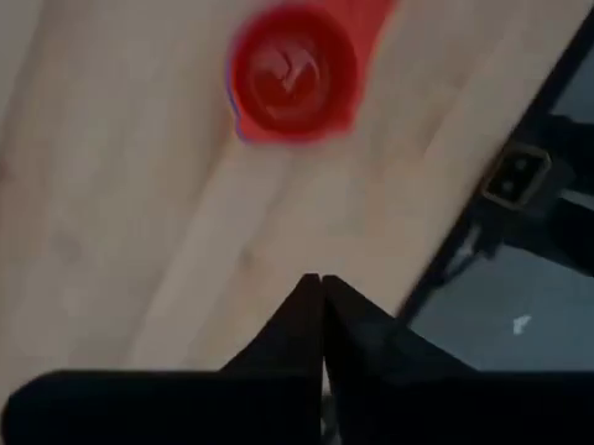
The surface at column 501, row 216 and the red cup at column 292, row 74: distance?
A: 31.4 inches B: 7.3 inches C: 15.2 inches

B

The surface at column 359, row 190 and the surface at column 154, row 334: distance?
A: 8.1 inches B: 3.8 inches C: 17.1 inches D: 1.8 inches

A

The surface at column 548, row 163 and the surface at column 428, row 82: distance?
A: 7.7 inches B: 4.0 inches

B

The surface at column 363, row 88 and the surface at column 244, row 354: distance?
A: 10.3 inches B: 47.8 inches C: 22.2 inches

A

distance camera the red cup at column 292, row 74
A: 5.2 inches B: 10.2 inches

B

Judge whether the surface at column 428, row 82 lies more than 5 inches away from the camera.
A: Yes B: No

A

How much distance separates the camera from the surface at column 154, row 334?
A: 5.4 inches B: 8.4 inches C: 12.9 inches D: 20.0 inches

C

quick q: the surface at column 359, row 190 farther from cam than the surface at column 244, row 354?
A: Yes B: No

A

